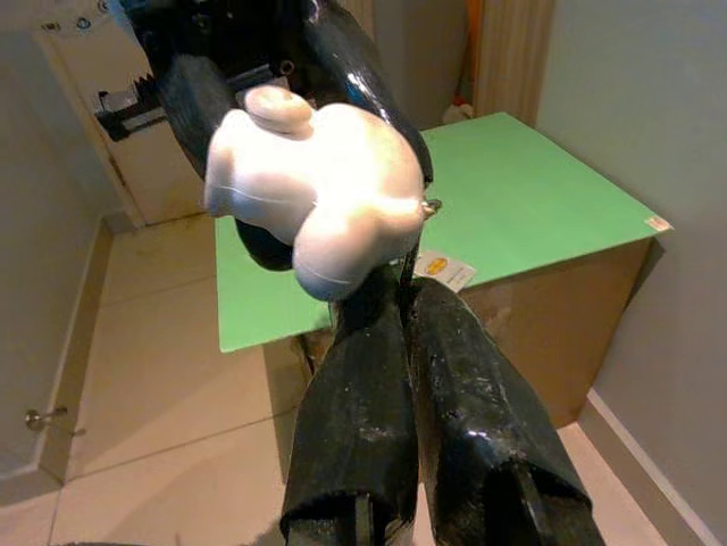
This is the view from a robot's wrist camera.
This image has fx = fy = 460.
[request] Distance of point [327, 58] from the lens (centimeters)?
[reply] 11.9
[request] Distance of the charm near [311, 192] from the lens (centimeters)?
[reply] 7.9
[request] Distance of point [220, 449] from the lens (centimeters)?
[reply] 97.6
